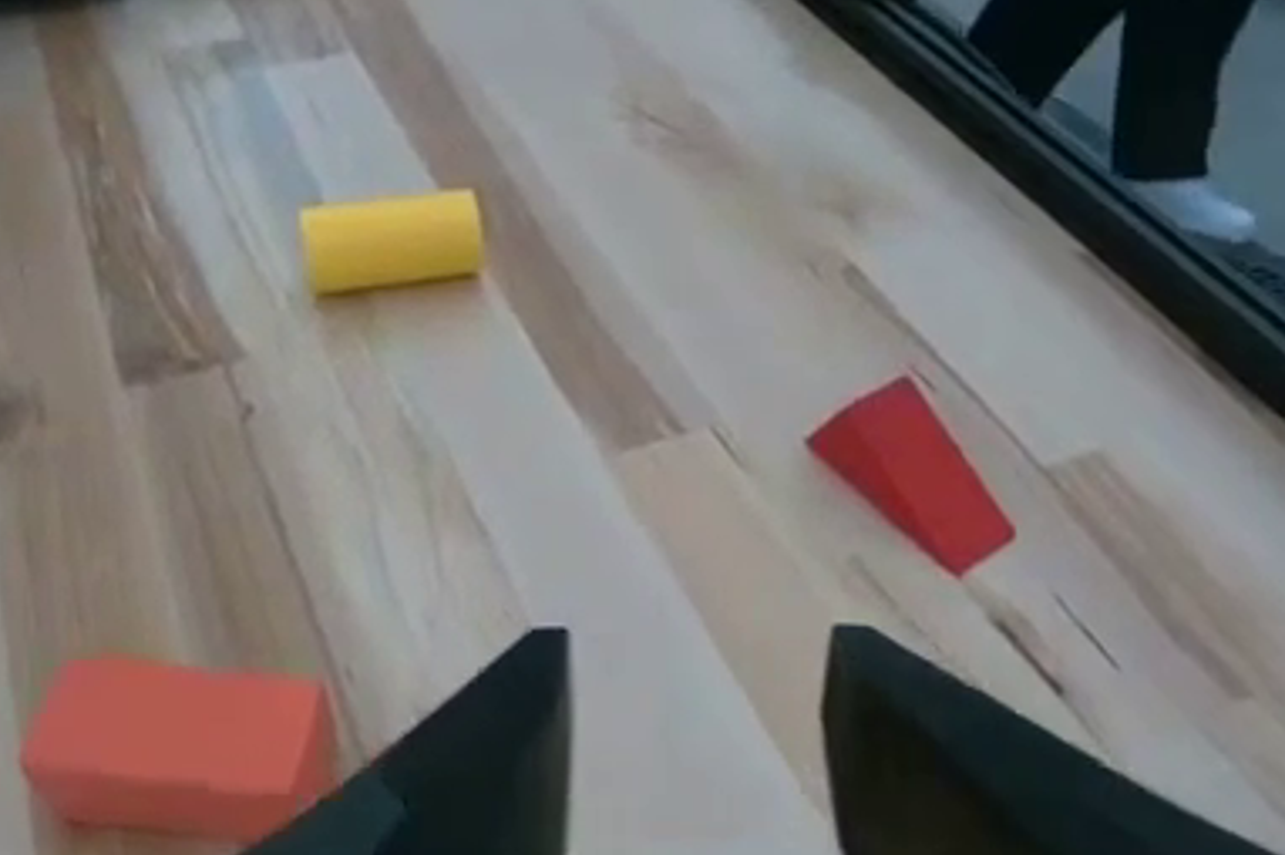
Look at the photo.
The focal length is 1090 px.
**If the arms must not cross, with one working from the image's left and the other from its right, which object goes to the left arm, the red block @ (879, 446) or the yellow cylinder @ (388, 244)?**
the yellow cylinder

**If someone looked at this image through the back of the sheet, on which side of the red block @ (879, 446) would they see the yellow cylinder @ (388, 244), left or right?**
right

